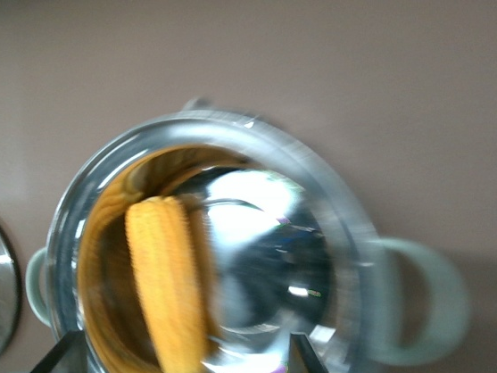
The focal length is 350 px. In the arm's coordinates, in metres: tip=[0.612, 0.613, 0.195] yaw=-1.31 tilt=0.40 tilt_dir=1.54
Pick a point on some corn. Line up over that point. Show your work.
Corn: at (161, 247)
Where the gripper would land: (266, 281)
Gap right in the picture ≈ -0.071 m
Gap up in the picture ≈ 0.035 m
Picture right, in the arm's axes = (cos(yaw), sin(yaw)) = (cos(-1.31), sin(-1.31)) = (0.258, -0.966)
Picture up, in the arm's axes = (-sin(yaw), cos(yaw)) = (0.966, 0.258)
Move = gap right × picture right + gap up × picture up = -0.071 × (0.258, -0.966) + 0.035 × (0.966, 0.258) = (0.015, 0.078) m
Target = tip + move = (0.612, 0.613) + (0.015, 0.078) = (0.627, 0.691) m
Length of the move = √(0.015² + 0.078²) = 0.079 m
Lined up already (within 0.02 m)? 0.079 ≥ 0.02, so no
